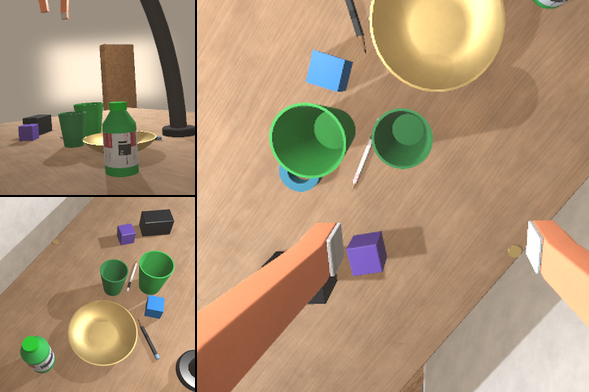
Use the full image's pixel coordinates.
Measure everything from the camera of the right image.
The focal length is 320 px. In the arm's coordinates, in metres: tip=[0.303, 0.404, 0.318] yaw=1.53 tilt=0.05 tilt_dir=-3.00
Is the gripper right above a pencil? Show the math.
Pencil: pixel (363, 162)
Going straight down, the gripper lands at: (435, 132)
Offset right in the image ≈ -0.103 m
Offset up in the image ≈ -0.040 m
Image right, in the arm's axes = (cos(yaw), sin(yaw)) = (cos(1.53), sin(1.53)) = (0.041, 0.999)
Image up, in the arm's axes = (-sin(yaw), cos(yaw)) = (-0.999, 0.041)
Move = offset right · image right + offset up · image up = -0.103 · (0.041, 0.999) + (-0.040) · (-0.999, 0.041) = (0.036, -0.105) m
Goal = tip + move = (0.303, 0.404) + (0.036, -0.105) = (0.339, 0.299) m
Length of the move = √(0.036² + (-0.105)²) = 0.111 m
Lined up (within 0.02 m)? 0.111 ≥ 0.02, so no
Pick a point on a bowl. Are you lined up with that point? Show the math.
Bowl: pixel (437, 19)
Going straight down, the gripper lands at: (435, 132)
Offset right in the image ≈ 0.002 m
Offset up in the image ≈ 0.147 m
Image right, in the arm's axes = (cos(yaw), sin(yaw)) = (cos(1.53), sin(1.53)) = (0.041, 0.999)
Image up, in the arm's axes = (-sin(yaw), cos(yaw)) = (-0.999, 0.041)
Move = offset right · image right + offset up · image up = 0.002 · (0.041, 0.999) + 0.147 · (-0.999, 0.041) = (-0.147, 0.008) m
Goal = tip + move = (0.303, 0.404) + (-0.147, 0.008) = (0.156, 0.412) m
Length of the move = √((-0.147)² + 0.008²) = 0.147 m
Lined up (within 0.02 m)? 0.147 ≥ 0.02, so no
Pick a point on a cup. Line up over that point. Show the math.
Cup: pixel (402, 139)
Going straight down, the gripper lands at: (435, 132)
Offset right in the image ≈ -0.047 m
Offset up in the image ≈ -0.007 m
Image right, in the arm's axes = (cos(yaw), sin(yaw)) = (cos(1.53), sin(1.53)) = (0.041, 0.999)
Image up, in the arm's axes = (-sin(yaw), cos(yaw)) = (-0.999, 0.041)
Move = offset right · image right + offset up · image up = -0.047 · (0.041, 0.999) + (-0.007) · (-0.999, 0.041) = (0.005, -0.047) m
Goal = tip + move = (0.303, 0.404) + (0.005, -0.047) = (0.308, 0.357) m
Length of the move = √(0.005² + (-0.047)²) = 0.047 m
Lined up before moving (within 0.02 m)? 0.047 ≥ 0.02, so no
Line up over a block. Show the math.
Block: pixel (328, 72)
Going straight down, the gripper lands at: (435, 132)
Offset right in the image ≈ -0.131 m
Offset up in the image ≈ 0.083 m
Image right, in the arm's axes = (cos(yaw), sin(yaw)) = (cos(1.53), sin(1.53)) = (0.041, 0.999)
Image up, in the arm's axes = (-sin(yaw), cos(yaw)) = (-0.999, 0.041)
Move = offset right · image right + offset up · image up = -0.131 · (0.041, 0.999) + 0.083 · (-0.999, 0.041) = (-0.088, -0.127) m
Goal = tip + move = (0.303, 0.404) + (-0.088, -0.127) = (0.215, 0.277) m
Length of the move = √((-0.088)² + (-0.127)²) = 0.155 m
Lined up before moving (within 0.02 m)? 0.155 ≥ 0.02, so no
